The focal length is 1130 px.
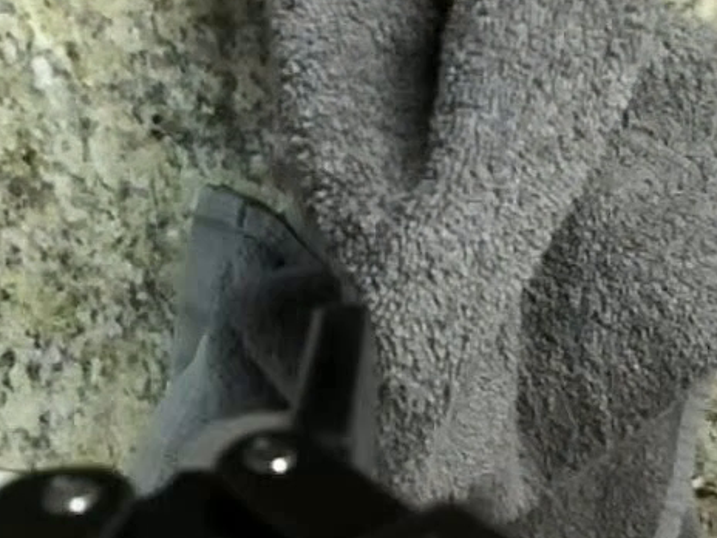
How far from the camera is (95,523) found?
0.351 ft

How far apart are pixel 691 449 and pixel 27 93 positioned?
10.96 inches

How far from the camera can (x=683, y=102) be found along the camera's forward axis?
12.90 inches

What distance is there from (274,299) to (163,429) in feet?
0.234

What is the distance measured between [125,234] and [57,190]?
3.0 cm

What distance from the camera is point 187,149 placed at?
1.400 ft

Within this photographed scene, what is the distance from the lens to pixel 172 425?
404 millimetres

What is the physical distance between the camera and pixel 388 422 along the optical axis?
263 mm

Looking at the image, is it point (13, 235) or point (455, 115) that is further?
point (13, 235)

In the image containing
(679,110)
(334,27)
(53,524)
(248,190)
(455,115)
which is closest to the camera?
(53,524)

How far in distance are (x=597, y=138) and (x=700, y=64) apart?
74 mm

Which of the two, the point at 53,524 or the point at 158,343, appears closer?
the point at 53,524

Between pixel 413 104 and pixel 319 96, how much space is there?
2.6 centimetres

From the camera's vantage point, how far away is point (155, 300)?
442 mm

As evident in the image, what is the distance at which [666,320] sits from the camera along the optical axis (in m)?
0.327

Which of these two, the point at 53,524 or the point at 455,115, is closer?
the point at 53,524

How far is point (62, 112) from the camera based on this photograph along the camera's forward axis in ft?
1.411

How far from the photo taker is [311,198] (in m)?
0.265

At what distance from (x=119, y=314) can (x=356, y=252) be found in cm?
21.2

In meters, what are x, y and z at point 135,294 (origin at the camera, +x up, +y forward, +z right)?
(-0.009, 0.442, -0.084)

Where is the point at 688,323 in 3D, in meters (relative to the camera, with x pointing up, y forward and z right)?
(-0.016, 0.325, 0.097)

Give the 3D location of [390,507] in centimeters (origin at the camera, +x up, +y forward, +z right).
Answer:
(-2.2, 10.7, 0.3)

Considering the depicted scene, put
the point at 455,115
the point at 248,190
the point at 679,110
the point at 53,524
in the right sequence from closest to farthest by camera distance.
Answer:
1. the point at 53,524
2. the point at 455,115
3. the point at 679,110
4. the point at 248,190
